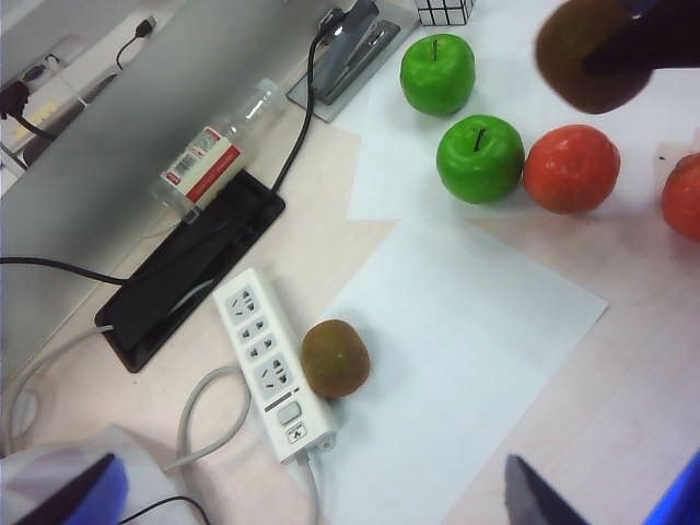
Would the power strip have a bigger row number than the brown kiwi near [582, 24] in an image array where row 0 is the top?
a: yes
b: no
a: yes
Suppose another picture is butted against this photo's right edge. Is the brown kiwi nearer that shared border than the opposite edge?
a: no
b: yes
b: yes
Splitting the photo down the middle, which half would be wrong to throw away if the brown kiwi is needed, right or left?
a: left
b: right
b: right
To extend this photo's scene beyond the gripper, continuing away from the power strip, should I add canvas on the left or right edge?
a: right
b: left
a: right
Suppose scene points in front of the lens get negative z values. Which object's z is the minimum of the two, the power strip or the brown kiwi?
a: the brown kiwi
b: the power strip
b: the power strip
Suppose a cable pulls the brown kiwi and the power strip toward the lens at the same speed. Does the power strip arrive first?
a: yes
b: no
b: no
